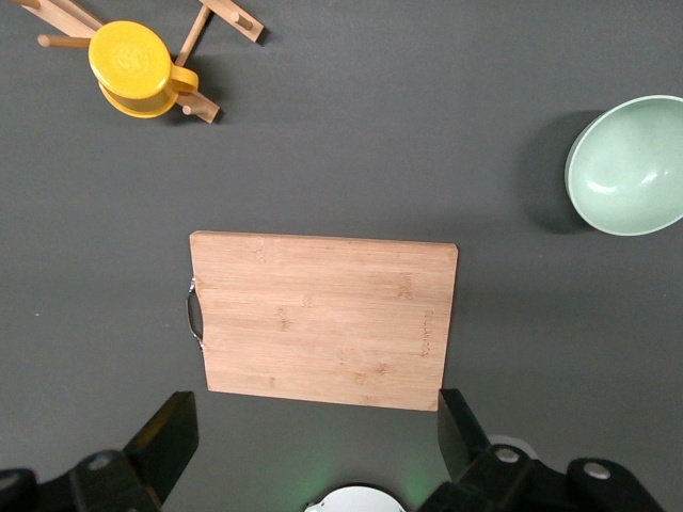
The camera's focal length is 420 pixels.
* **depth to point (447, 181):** 47.2 cm.
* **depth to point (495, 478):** 9.5 cm.
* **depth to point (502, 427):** 57.6 cm.
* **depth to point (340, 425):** 60.4 cm.
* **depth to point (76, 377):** 62.8 cm.
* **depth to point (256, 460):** 64.6 cm.
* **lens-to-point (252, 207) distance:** 50.8 cm.
